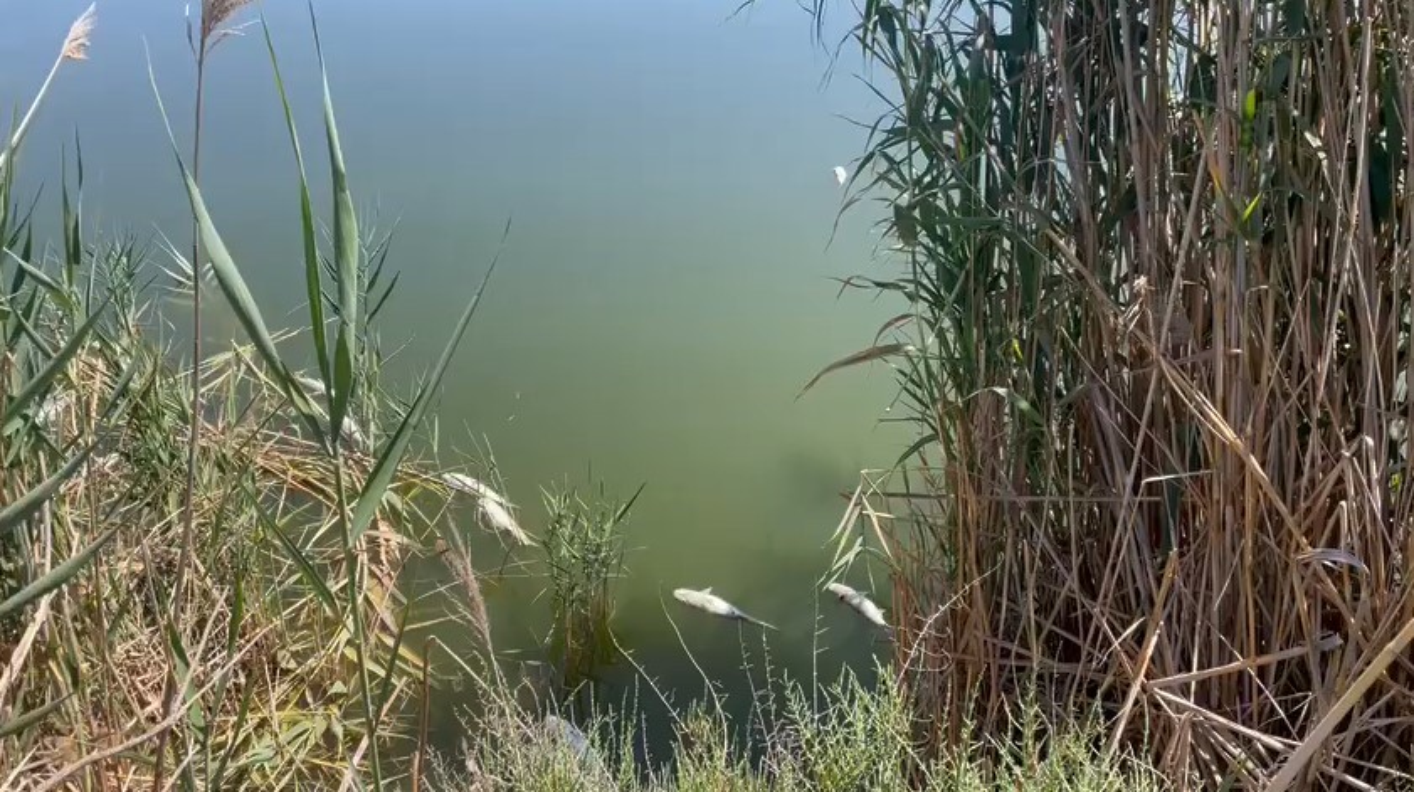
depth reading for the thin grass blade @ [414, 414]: 1.76 m
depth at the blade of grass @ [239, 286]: 1.71 m
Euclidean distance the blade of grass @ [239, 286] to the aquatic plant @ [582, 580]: 1.81 m
